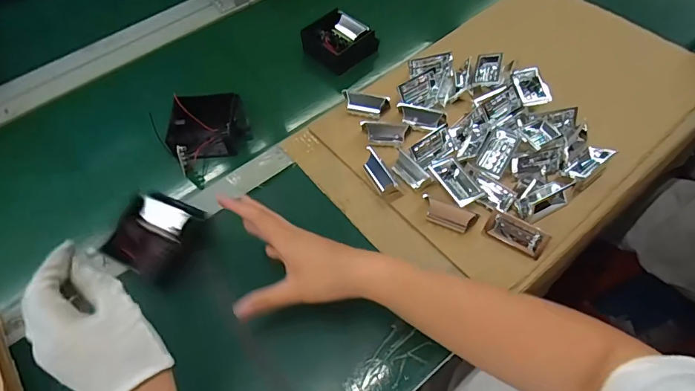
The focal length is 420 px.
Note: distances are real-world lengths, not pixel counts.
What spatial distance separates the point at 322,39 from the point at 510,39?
1.077 feet

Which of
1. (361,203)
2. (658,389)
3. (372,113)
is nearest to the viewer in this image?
(658,389)

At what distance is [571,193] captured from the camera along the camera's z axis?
1.605 ft

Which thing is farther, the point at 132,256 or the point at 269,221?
the point at 132,256

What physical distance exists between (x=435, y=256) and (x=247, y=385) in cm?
23.6

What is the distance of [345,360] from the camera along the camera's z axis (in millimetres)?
412

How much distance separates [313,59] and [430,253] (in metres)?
0.382

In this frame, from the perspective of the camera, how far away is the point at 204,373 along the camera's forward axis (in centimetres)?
43.6

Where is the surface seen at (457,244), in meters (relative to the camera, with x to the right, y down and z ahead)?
(0.124, 0.056, 0.470)

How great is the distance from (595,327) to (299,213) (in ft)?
1.071

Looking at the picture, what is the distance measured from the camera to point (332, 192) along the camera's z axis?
522 mm

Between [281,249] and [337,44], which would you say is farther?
[337,44]

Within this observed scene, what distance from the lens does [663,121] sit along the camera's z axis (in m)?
0.584

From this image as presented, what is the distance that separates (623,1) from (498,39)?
2.274 ft

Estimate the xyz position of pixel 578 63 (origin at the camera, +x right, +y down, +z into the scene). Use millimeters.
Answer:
(378, -216, 681)

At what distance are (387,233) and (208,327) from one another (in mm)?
225

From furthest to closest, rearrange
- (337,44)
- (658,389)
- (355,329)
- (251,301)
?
1. (337,44)
2. (355,329)
3. (251,301)
4. (658,389)

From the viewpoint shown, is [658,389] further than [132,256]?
No

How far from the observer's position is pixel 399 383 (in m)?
0.402

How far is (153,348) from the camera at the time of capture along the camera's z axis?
0.316m

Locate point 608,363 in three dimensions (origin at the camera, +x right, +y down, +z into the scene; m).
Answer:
(0.207, 0.133, 0.330)

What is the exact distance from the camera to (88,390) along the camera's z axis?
304 mm

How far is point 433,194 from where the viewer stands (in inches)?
19.52
